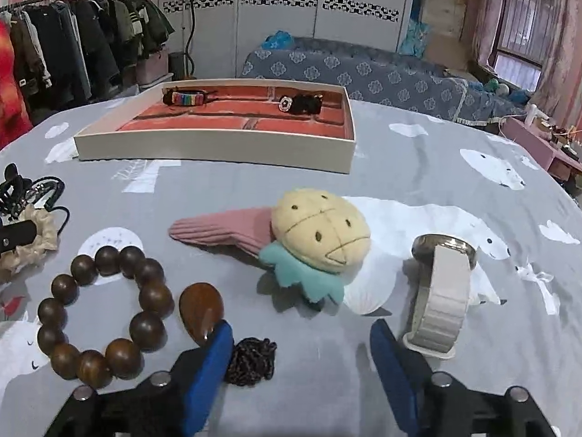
Input: Suppose someone exchanges the positions of the pineapple plush clip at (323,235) and the brown oval stone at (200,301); where would the pineapple plush clip sit relative to the brown oval stone in the photo, right or left?
Options: left | right
Output: left
Input: If one person said the pineapple plush clip is left of the brown oval stone and another said the brown oval stone is left of the pineapple plush clip, which claim would be right, the first claim or the second claim?
Options: the first claim | the second claim
Output: the second claim
